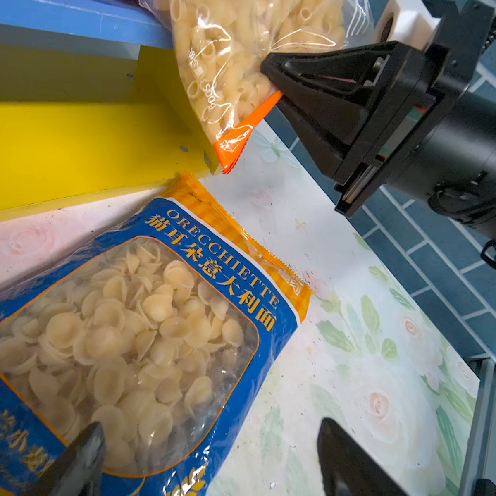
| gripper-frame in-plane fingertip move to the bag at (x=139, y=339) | left: 43 mm; down: 29 mm |
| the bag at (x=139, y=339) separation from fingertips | 95 mm |
